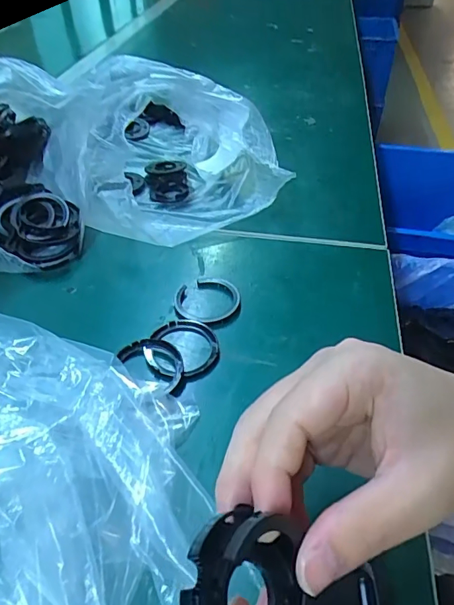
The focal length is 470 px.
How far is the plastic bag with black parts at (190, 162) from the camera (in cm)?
46.5
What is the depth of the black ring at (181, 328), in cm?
32.8
